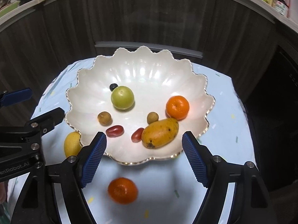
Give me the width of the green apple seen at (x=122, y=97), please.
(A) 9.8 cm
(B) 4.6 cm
B
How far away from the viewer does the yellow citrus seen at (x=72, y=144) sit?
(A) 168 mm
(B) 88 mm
A
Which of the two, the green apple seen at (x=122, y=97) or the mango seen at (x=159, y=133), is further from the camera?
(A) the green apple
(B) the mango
A
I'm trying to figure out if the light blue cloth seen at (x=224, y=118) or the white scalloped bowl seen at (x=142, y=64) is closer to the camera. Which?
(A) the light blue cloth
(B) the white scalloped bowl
A
